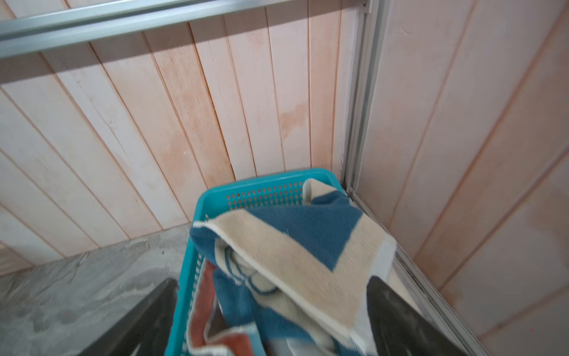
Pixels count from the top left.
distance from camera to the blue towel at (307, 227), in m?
0.264m
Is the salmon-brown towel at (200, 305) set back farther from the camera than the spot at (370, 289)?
yes
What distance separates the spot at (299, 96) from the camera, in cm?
38.6cm
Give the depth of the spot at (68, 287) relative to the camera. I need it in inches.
15.7in
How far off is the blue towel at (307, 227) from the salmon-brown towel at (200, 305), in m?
0.169m
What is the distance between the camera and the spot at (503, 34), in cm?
19.4cm
